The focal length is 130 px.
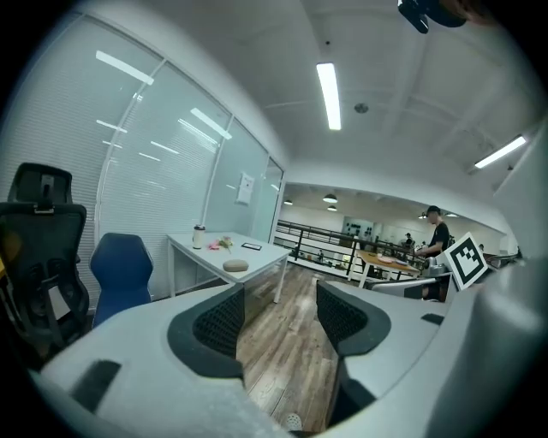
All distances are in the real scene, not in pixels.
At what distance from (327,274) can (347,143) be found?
3319 mm

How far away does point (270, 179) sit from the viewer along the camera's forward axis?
2.76 meters

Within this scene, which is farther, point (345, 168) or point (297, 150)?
point (297, 150)

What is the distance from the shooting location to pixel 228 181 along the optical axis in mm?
1719

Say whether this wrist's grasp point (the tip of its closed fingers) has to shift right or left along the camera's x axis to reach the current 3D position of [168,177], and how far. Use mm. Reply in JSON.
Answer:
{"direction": "left", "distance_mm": 1048}

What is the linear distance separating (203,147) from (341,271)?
12.109ft

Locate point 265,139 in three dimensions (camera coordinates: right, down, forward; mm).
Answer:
(-223, -1532, 2252)

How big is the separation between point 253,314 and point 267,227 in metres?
2.03

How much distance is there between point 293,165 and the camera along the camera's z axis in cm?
336.9

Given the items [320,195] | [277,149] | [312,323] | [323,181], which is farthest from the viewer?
[320,195]

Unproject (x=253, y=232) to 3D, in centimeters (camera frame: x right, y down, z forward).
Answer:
(-48.6, 25.9, 253.2)

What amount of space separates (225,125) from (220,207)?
1112mm

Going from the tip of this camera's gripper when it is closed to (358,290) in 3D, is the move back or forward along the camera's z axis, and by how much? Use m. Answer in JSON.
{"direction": "back", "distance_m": 0.039}

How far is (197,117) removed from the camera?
3.450 feet

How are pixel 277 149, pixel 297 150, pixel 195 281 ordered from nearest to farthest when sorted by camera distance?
pixel 195 281, pixel 277 149, pixel 297 150

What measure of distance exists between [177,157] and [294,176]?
9.136 ft

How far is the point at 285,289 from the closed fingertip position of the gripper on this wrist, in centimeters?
211.9

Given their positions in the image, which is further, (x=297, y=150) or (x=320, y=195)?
(x=320, y=195)

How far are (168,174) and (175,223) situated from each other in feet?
1.67

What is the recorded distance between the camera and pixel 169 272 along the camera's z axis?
107.7cm

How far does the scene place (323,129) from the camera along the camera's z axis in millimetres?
2830

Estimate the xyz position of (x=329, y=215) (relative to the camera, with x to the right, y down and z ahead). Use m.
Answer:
(1.945, -0.157, 4.665)

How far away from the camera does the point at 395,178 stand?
7.518ft

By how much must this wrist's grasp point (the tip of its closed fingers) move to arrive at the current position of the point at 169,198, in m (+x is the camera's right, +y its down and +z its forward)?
(-1.065, -0.262, 0.928)

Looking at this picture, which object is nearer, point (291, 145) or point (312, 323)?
point (312, 323)

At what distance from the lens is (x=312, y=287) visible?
2.14 m

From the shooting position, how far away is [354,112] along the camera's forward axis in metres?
2.02
